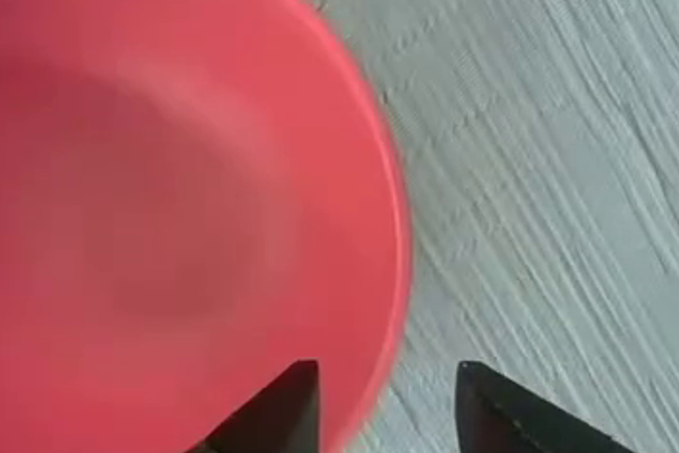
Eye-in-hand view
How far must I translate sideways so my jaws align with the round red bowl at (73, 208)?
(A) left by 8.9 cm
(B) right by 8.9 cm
A
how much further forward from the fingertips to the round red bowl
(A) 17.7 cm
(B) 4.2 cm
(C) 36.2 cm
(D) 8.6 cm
D
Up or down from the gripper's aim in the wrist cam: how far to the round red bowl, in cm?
Up by 1.1 cm
